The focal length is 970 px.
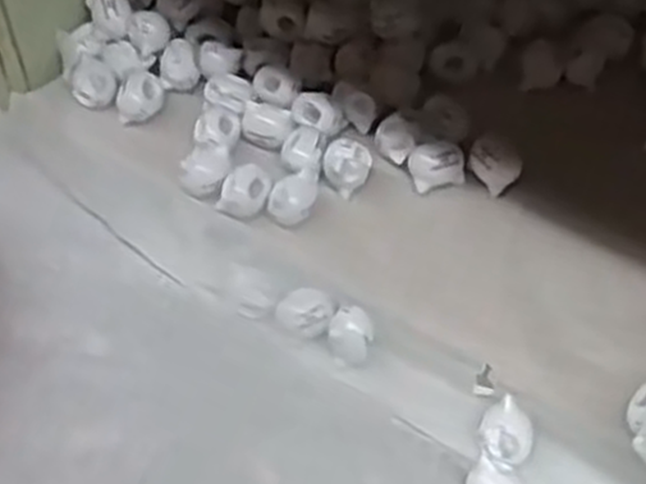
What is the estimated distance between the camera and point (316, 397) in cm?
40.6

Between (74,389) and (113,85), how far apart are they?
0.155m

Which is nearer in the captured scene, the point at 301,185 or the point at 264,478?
the point at 264,478

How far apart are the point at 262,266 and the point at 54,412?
0.109m

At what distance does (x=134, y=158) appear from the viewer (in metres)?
0.471

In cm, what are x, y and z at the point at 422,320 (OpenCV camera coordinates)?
(4.3, 3.4, 42.0)

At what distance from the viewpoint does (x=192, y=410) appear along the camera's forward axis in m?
0.404

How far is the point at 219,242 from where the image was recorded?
1.448 ft

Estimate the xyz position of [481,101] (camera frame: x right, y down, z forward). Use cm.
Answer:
(8.0, -7.1, 49.2)

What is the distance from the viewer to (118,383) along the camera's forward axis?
414 mm

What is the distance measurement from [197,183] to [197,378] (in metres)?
0.090

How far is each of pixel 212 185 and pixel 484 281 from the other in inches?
5.14

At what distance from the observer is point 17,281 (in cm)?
44.2

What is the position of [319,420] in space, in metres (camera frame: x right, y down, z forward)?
(-0.002, 0.074, 0.400)

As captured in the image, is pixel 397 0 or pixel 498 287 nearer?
pixel 498 287

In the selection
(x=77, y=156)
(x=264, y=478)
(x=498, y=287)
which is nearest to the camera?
(x=264, y=478)

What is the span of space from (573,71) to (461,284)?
0.468 feet

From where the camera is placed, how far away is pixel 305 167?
0.442 m

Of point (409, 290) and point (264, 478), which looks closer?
point (264, 478)

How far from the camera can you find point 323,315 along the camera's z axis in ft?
1.357

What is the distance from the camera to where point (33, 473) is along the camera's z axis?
15.32 inches

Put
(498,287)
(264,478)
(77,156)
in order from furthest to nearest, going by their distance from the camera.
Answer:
(77,156)
(498,287)
(264,478)

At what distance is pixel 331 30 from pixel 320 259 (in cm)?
12.7
